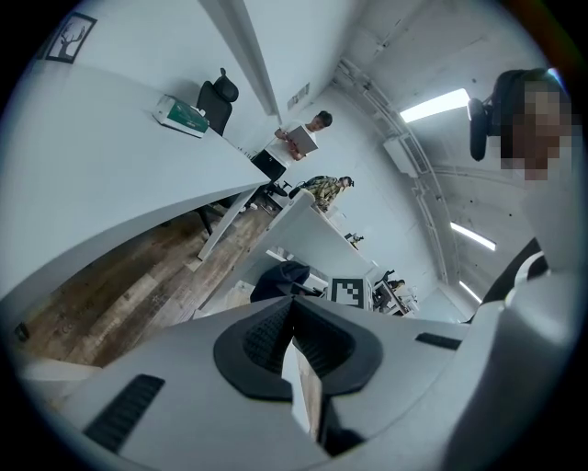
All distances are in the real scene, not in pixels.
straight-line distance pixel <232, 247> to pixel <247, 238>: 0.29 meters
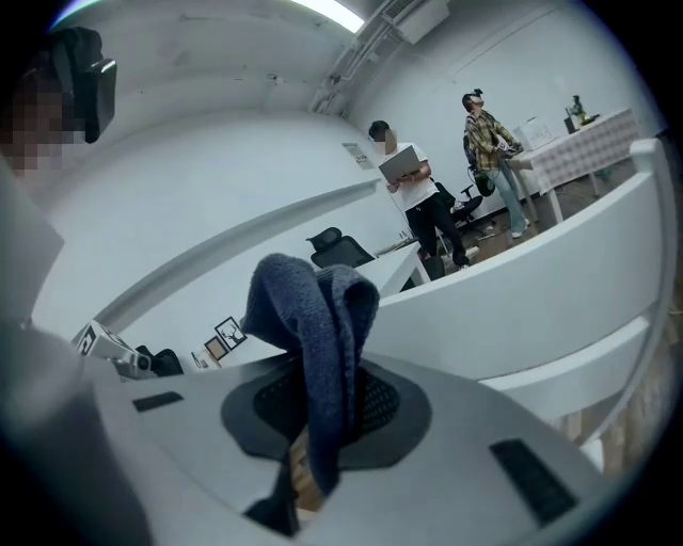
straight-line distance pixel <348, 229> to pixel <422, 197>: 0.84 meters
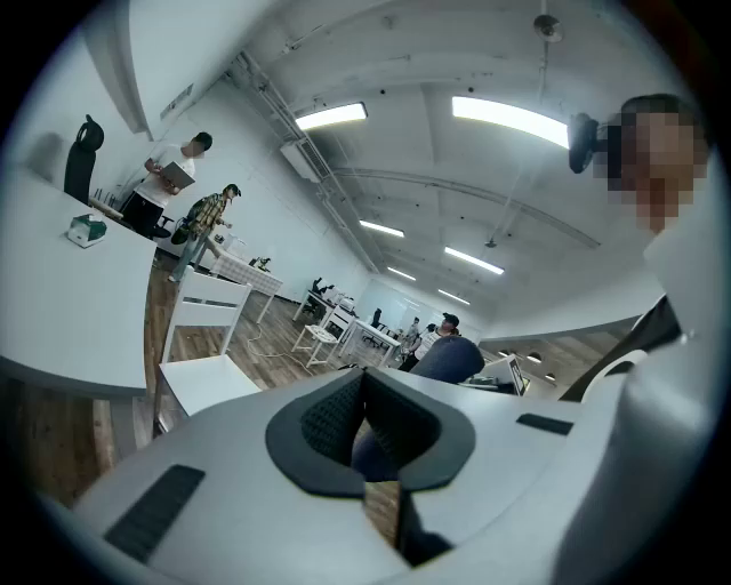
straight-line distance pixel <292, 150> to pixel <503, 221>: 3.90 meters
